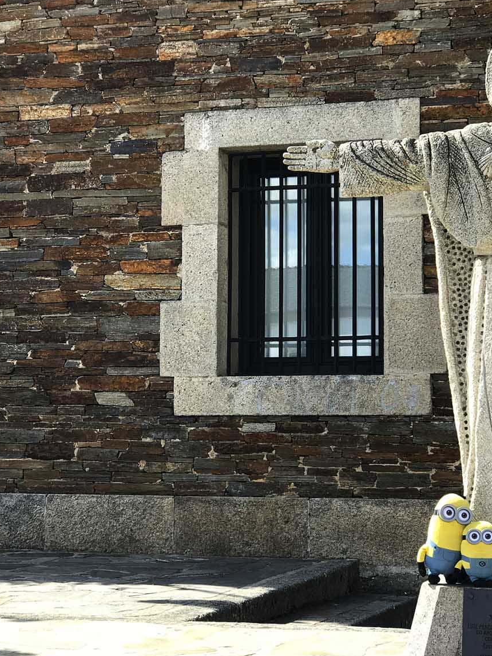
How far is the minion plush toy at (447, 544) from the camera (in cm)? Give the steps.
Endpoints: (456, 494), (431, 584)
Real size ~ 33.1 cm
Size in pixels = sqrt((456 - 431)**2 + (584 - 494)**2) = 93 px
Focal length ~ 1210 px
Depth = focal length * real size / size in pixels = 1210 * 33.1 / 93 = 430.7 cm
